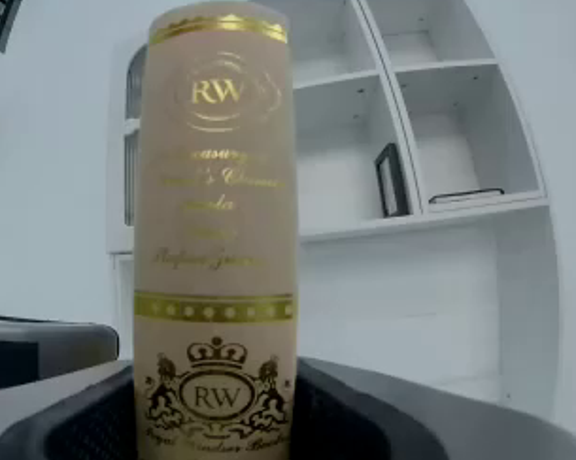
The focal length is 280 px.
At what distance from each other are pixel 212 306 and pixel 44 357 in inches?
3.06

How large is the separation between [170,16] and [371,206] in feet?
2.439

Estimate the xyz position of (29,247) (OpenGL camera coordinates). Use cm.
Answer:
(-116.1, -9.4, -96.6)

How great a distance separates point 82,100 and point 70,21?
749 mm

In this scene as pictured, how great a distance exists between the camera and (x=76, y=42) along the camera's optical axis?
1.096 meters

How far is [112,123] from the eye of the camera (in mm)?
633

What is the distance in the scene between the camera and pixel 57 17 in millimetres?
1182

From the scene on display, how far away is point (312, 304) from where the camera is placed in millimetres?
768

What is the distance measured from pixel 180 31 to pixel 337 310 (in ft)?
2.467

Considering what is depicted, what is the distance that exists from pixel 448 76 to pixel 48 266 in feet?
4.943

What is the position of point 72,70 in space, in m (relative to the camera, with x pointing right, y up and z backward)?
(-1.059, 0.828, -1.063)

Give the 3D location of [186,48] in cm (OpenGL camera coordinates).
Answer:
(-3.1, 6.0, -8.0)

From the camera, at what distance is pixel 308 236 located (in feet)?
1.876

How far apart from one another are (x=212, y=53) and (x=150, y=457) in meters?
0.135

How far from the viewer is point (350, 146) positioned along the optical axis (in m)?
0.800

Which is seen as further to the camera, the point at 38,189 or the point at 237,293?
the point at 38,189

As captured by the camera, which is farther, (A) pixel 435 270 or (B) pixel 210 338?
(A) pixel 435 270

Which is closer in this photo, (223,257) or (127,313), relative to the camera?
(223,257)

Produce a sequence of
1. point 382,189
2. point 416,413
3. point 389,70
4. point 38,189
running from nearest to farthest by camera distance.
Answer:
point 416,413, point 389,70, point 382,189, point 38,189

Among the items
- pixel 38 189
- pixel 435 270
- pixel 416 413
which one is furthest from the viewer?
pixel 38 189

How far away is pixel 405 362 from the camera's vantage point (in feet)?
2.360

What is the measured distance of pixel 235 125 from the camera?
8.0cm

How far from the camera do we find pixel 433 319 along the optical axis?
723 mm
